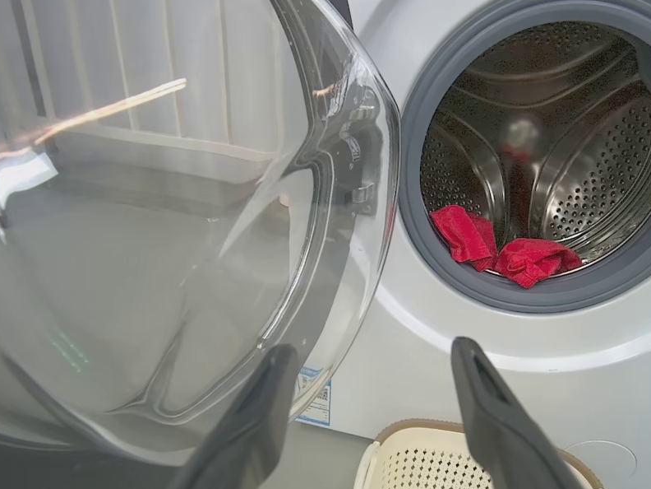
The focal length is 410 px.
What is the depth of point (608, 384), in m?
0.487
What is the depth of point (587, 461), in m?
0.557
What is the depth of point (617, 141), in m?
0.632
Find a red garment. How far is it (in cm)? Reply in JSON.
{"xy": [533, 258], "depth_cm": 51.1}
